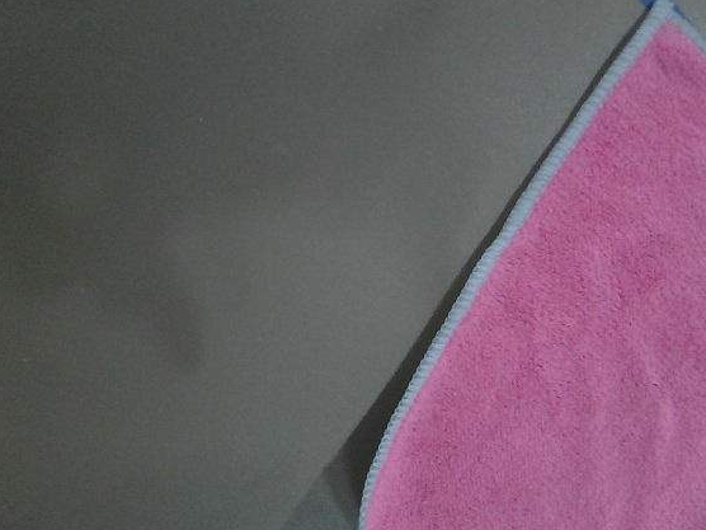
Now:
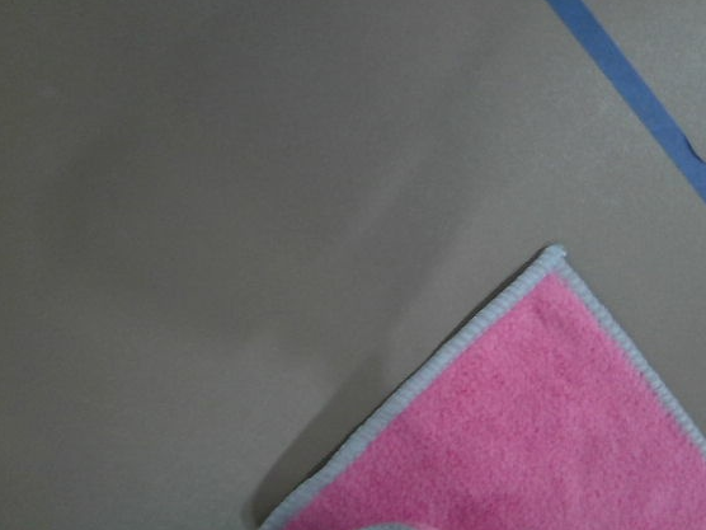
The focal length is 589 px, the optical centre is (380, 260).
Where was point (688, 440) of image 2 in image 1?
out of view
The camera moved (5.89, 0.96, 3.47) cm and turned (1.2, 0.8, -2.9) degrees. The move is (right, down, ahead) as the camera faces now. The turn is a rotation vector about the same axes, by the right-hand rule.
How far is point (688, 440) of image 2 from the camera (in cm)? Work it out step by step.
In image 1: out of view, so can't triangulate
Estimated depth ≈ 22.9 cm
